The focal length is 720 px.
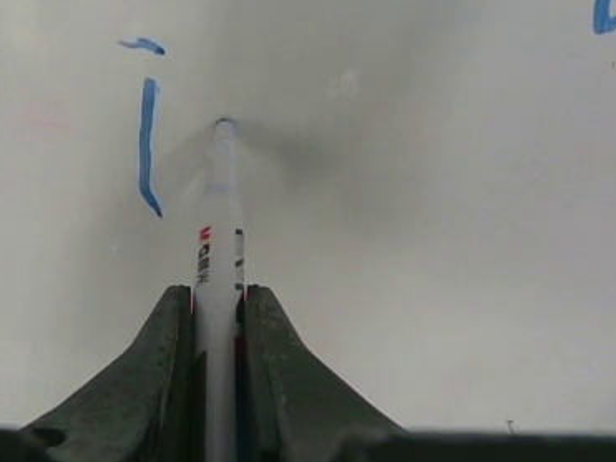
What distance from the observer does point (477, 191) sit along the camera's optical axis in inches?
7.50

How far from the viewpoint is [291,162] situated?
0.606ft

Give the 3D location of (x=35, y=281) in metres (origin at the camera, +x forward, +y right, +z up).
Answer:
(0.210, -0.083, -0.015)

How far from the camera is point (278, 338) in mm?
108

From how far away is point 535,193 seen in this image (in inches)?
7.53

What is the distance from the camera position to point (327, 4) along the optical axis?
16.0 centimetres

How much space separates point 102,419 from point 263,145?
4.51 inches

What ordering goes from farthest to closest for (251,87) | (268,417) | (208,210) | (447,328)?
(447,328)
(251,87)
(208,210)
(268,417)

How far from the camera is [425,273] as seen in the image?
0.208m

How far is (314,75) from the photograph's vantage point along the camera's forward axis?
170 mm

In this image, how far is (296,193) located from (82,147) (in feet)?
0.189

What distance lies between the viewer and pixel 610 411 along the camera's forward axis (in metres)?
0.242

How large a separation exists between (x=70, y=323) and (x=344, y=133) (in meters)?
0.108

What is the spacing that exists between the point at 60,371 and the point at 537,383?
0.154 meters

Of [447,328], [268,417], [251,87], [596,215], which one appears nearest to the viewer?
[268,417]

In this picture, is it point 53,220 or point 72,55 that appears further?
point 53,220

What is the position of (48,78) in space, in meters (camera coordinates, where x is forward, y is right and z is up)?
(0.170, -0.064, 0.037)

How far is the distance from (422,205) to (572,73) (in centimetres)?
4.7

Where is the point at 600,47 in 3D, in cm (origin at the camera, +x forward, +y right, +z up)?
(16.7, 6.4, 4.1)

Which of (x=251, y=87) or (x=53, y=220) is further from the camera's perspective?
(x=53, y=220)

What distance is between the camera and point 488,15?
162mm

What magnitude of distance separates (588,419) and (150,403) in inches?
7.86

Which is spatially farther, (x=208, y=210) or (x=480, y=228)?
(x=480, y=228)
